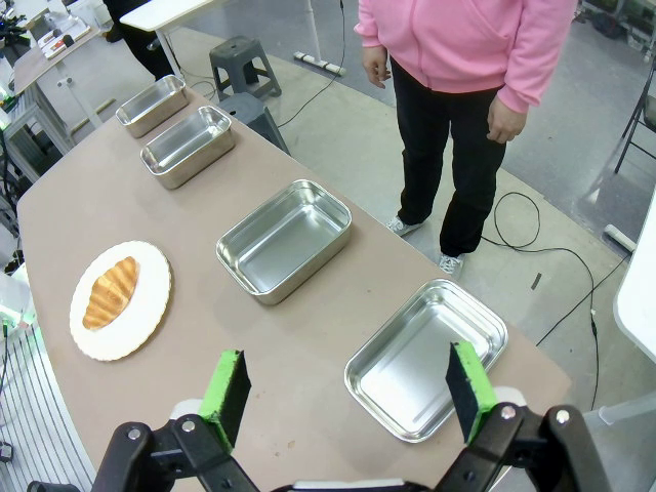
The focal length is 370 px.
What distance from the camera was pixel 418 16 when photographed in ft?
2.004

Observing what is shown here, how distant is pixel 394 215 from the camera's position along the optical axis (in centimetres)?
166.9

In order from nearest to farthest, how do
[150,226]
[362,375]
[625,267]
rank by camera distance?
[362,375], [150,226], [625,267]

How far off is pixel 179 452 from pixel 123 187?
0.781m

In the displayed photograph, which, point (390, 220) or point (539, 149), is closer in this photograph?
point (390, 220)

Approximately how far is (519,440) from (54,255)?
0.867 metres

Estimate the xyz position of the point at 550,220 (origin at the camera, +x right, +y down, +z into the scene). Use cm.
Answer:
(104.9, -15.4, 152.8)

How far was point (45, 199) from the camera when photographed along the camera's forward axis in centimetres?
76.5

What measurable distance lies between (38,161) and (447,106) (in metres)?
2.647

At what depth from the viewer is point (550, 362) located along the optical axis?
1.389ft

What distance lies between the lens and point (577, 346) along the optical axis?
1.216 meters

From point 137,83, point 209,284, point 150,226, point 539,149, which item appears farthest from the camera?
point 137,83

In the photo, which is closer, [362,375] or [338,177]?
[362,375]

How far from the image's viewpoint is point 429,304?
0.469m

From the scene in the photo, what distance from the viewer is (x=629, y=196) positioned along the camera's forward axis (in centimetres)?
152.8

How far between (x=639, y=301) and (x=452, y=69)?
22.62 inches

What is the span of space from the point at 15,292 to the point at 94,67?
358.3 centimetres

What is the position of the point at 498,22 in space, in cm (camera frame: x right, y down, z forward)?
(31.1, -42.4, 53.4)

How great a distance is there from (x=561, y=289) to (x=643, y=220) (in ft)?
2.466

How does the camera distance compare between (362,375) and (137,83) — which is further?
(137,83)

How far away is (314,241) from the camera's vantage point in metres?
0.572

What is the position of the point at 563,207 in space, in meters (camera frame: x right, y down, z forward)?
(1.149, -0.225, 1.554)

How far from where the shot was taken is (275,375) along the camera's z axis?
47.0 centimetres
